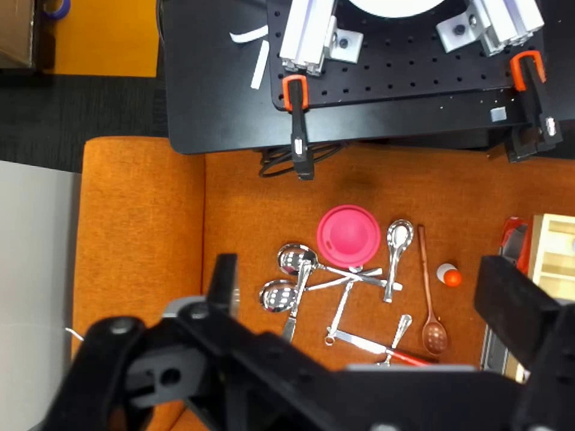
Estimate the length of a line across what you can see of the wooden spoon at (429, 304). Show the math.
Real size ≈ 21.9 cm
Edges: (418, 235), (438, 354)
Size in pixels = √((438 − 418)² + (354 − 235)²) = 121 px
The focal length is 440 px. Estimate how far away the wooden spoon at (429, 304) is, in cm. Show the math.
Distance from the camera = focal length × real size ÷ size in pixels = 440 × 21.9 ÷ 121 = 79.6 cm
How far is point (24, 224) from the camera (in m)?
0.747
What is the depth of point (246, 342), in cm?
9.6
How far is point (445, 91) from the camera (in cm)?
50.8
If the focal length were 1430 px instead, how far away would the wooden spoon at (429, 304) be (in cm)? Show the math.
Distance from the camera = focal length × real size ÷ size in pixels = 1430 × 21.9 ÷ 121 = 258.8 cm
